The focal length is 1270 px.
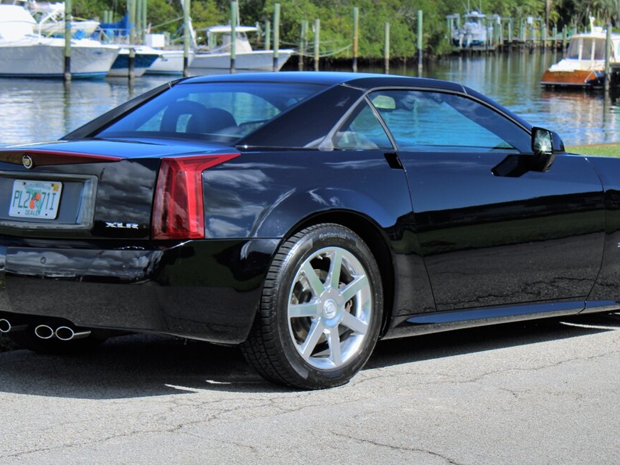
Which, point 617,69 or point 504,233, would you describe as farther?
point 617,69

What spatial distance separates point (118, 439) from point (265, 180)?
125 centimetres

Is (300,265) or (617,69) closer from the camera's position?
(300,265)

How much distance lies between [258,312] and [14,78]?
210 ft

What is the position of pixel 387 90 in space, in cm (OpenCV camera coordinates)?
(38, -69, 617)

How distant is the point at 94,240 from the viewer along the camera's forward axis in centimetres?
515

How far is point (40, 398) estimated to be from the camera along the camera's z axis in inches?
211

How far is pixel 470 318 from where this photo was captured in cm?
613

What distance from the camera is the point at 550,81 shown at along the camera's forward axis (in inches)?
2472

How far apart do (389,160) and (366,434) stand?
1.50 meters

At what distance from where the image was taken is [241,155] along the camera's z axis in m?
5.30

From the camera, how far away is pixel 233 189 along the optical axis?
519 centimetres

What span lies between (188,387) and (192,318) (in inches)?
22.6

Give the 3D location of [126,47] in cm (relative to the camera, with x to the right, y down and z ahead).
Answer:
(-992, -1000, 6843)

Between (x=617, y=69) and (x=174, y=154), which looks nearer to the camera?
(x=174, y=154)

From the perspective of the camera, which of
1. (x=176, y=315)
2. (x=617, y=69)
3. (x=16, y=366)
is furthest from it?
(x=617, y=69)

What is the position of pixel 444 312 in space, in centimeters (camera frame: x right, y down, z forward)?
(64, 38, 602)

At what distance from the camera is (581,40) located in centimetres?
6798

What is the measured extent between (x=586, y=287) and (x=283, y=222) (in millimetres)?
2100

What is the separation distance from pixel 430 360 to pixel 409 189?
0.94 meters

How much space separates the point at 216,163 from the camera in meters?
5.20

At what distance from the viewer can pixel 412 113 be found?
20.5 feet

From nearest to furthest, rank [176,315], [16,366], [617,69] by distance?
[176,315] < [16,366] < [617,69]
